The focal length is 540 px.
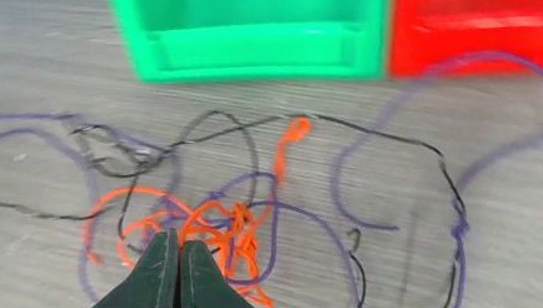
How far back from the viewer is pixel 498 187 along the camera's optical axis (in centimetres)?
27.4

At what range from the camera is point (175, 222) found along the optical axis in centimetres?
29.3

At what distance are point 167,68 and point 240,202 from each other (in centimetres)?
8.0

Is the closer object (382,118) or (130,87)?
(382,118)

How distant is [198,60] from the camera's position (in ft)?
0.870

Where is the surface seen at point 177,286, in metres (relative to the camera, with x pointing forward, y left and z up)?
(0.104, 0.019, -0.026)

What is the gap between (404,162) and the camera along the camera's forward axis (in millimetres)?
281

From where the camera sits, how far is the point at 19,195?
0.310 metres

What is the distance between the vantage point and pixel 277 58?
260 millimetres

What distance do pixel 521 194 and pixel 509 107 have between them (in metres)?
0.042

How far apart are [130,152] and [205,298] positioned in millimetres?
220

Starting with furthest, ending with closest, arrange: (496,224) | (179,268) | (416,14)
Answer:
(496,224) > (416,14) > (179,268)

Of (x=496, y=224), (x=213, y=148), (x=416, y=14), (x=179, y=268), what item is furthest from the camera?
(x=213, y=148)

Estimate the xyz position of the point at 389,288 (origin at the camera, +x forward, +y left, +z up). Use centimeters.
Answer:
(27.5, -5.7, -6.7)

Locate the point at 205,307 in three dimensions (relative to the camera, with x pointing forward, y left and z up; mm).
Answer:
(91, 11, -26)

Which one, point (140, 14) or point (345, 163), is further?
point (345, 163)

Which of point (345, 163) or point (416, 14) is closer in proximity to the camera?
point (416, 14)

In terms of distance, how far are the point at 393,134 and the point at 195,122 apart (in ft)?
0.340

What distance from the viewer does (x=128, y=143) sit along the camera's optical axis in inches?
11.95

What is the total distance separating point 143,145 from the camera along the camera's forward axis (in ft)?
0.992

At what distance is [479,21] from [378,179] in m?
0.085

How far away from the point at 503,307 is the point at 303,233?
0.322ft

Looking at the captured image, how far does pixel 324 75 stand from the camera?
26.3 centimetres
